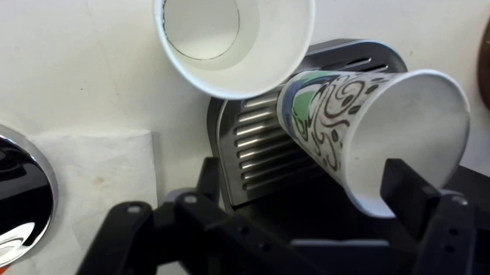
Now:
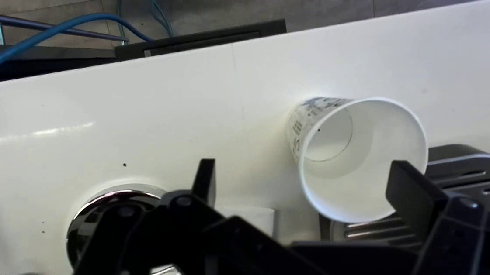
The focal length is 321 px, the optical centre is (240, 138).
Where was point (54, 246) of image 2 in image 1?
out of view
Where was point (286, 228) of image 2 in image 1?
[170, 153]
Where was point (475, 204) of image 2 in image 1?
on the gripper
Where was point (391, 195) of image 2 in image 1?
on the gripper
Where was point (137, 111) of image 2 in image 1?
out of view
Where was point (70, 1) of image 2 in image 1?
out of view
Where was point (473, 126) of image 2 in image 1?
[357, 18]
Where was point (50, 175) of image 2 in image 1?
out of view
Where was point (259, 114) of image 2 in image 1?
[112, 8]
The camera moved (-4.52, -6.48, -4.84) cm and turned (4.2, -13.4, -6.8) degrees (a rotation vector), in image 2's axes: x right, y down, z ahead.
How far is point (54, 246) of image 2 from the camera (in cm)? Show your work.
Match in image 1: out of view, so can't triangulate
Depth ≈ 33.6 cm
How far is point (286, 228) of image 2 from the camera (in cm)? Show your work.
Match in image 1: (170, 153)
Lens distortion: small
With the camera's turn undone = (170, 153) rotated by (-4.2, 13.4, 6.8) degrees = (243, 172)
Disparity in y = 172 − 228 = -56 px
Pixels from centre = 172 − 138 = 34 px
Depth = (focal length × move down − pixels from centre × move ahead) ÷ disparity = (321 × (-6.48) − 34 × (-4.84)) ÷ (-56) = (-2080.08 − (-164.56)) ÷ (-56) = -1915.52 ÷ (-56) = 34.2 cm
